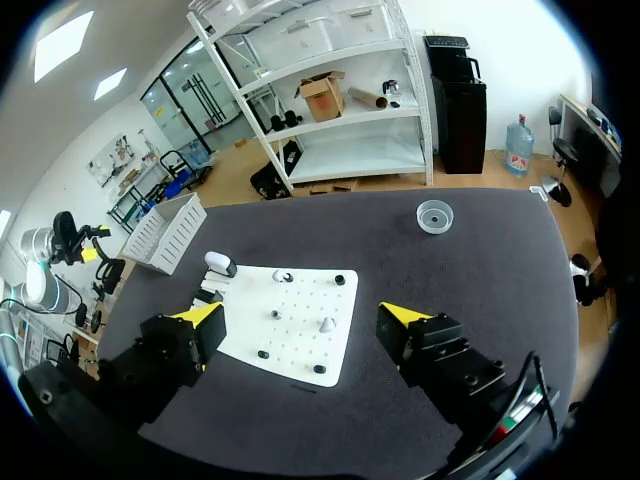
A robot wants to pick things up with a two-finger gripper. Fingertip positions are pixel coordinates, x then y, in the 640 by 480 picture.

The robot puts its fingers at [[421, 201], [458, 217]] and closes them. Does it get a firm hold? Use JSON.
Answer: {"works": false, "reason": "slips"}

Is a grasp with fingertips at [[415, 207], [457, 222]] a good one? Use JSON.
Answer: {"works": true}

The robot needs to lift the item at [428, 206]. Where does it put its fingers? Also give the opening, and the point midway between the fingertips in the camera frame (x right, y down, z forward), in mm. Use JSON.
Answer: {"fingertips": [[411, 211], [458, 219]], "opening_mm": 83, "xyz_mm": [204, -29, 295]}

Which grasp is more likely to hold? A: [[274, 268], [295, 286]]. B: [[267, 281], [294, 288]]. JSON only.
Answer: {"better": "A", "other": "slips"}

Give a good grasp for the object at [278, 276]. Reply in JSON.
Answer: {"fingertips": [[271, 274], [298, 279]]}

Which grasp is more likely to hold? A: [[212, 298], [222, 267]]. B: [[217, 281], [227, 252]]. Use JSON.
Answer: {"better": "B", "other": "finger_hits_object"}

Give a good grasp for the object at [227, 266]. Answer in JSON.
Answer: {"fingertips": [[214, 282], [232, 251]]}

